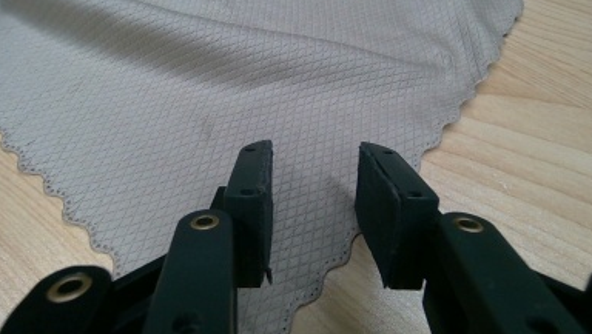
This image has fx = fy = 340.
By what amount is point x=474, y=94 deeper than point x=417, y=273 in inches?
About 2.5 in.

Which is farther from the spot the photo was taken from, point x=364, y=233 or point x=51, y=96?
Point x=51, y=96.

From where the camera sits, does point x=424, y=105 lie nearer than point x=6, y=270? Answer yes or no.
No.

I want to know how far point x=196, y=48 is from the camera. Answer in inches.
About 5.4 in.

